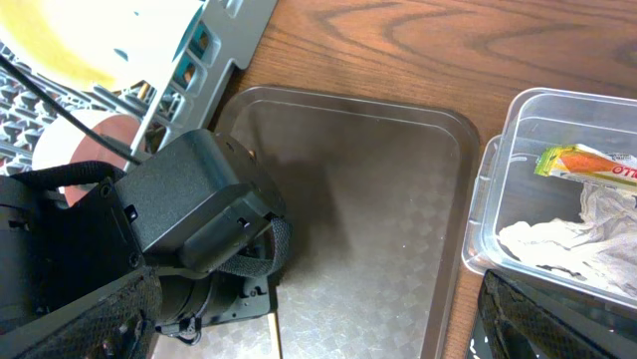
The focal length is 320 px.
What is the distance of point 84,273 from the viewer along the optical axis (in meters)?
0.14

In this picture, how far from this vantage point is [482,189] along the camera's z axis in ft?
1.01

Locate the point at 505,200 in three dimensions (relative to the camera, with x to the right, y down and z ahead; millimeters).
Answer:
(178, 21, 302)

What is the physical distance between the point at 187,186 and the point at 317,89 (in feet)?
0.94

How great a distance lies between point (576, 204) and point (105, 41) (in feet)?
1.77

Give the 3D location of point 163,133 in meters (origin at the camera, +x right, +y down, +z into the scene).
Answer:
(-0.164, -0.049, 0.348)

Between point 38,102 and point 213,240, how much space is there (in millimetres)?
552

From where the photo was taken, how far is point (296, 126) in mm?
386

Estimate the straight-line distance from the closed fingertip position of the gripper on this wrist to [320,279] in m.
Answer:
0.25

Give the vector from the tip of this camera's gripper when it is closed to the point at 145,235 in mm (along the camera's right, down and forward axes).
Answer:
(-72, -10, 42)

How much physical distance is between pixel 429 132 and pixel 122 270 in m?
0.30

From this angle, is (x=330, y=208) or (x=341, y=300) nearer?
(x=341, y=300)

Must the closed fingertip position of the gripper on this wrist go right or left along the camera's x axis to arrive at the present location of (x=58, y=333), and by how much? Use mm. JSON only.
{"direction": "left", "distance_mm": 52}

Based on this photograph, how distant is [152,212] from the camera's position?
138mm

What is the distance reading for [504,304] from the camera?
3.12 inches

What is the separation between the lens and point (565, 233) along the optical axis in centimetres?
26.8

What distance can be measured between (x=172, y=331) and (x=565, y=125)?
12.53 inches

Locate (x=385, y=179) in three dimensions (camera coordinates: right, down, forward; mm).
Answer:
(74, 1, 343)

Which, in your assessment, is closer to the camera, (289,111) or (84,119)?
(84,119)

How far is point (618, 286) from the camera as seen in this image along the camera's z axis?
0.25 m

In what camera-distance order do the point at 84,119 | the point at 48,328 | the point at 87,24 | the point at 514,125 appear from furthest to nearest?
the point at 87,24 → the point at 84,119 → the point at 514,125 → the point at 48,328

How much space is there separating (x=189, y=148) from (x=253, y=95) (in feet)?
0.93

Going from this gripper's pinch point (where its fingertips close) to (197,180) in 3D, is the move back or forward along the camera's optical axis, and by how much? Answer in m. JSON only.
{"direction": "forward", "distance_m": 0.041}

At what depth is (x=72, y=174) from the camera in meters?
0.17

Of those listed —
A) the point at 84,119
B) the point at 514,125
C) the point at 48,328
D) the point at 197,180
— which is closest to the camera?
the point at 48,328

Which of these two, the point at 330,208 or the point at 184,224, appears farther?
the point at 330,208

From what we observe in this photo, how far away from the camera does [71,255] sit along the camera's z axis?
0.14 metres
